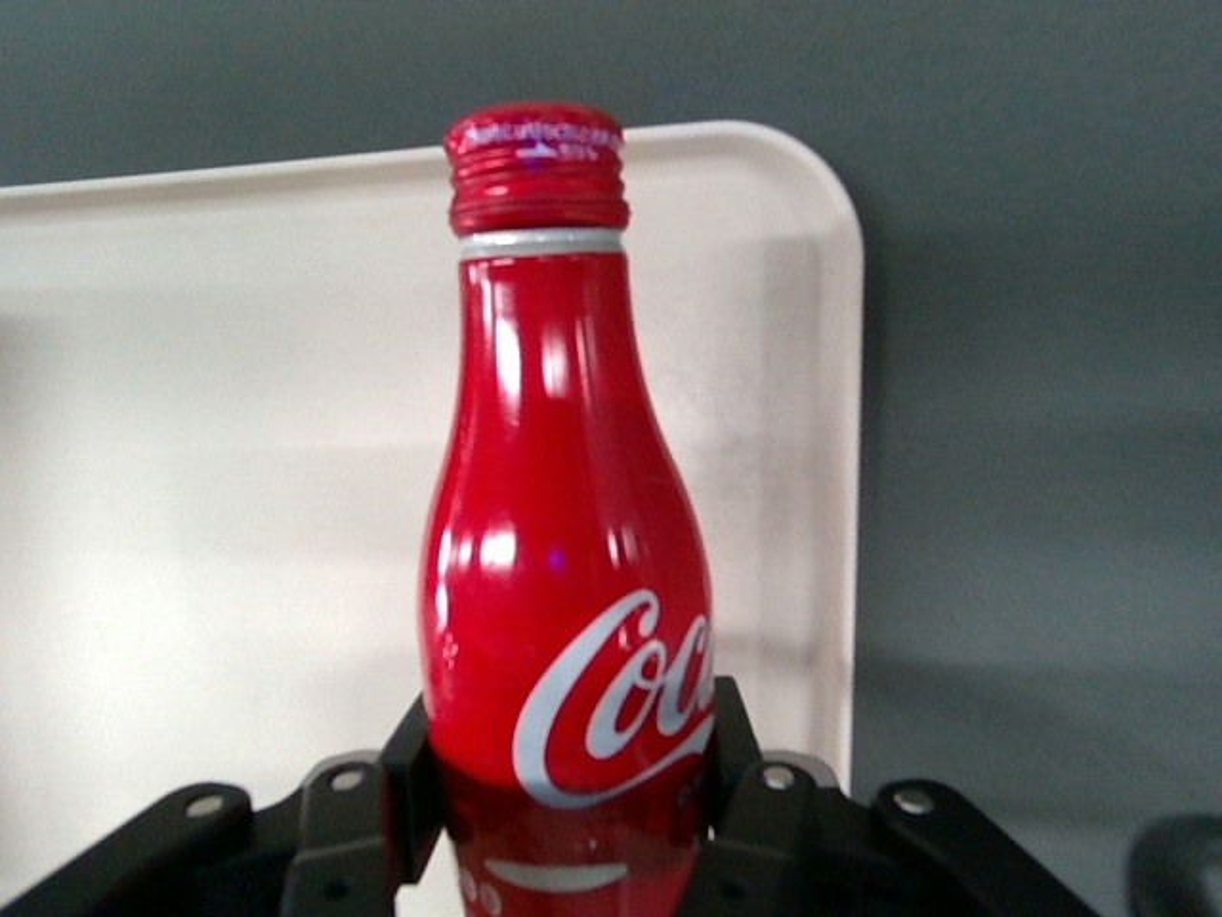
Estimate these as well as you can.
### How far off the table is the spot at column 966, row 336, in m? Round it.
Its height is 0.00 meters.

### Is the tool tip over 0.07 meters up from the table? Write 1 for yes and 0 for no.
0.

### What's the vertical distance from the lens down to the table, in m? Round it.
The camera is at 0.19 meters.

